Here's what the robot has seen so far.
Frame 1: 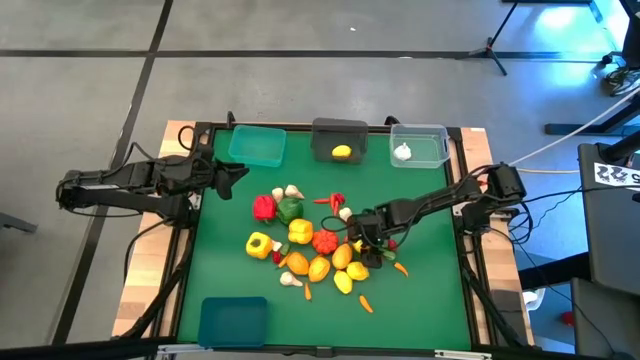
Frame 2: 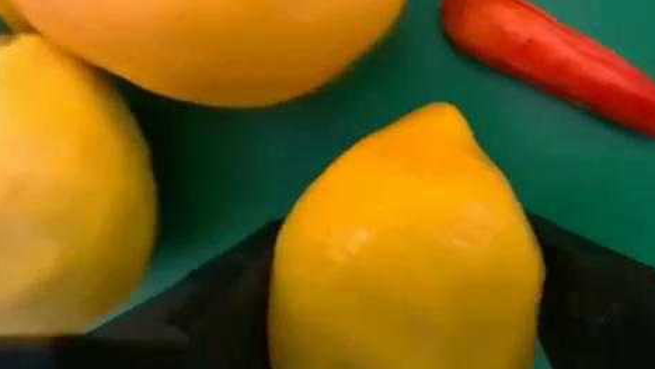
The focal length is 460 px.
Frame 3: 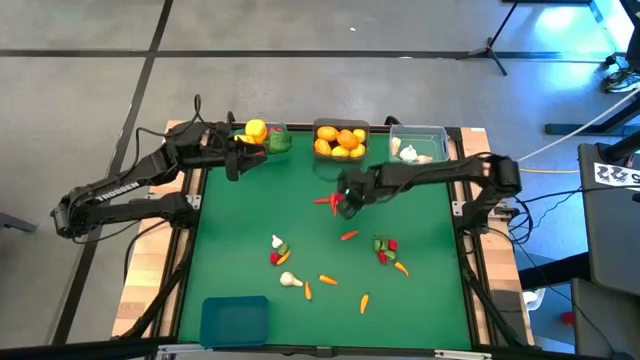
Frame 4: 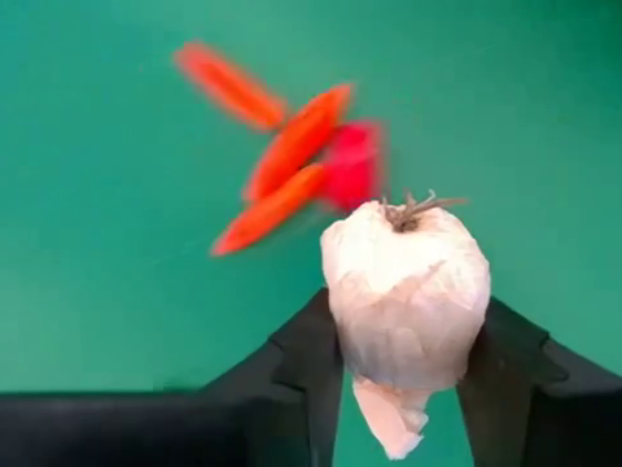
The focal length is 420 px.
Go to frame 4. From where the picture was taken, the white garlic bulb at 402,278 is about 8 cm away.
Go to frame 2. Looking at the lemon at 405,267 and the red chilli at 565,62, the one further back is the red chilli.
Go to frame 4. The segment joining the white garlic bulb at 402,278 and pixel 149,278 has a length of 16 cm.
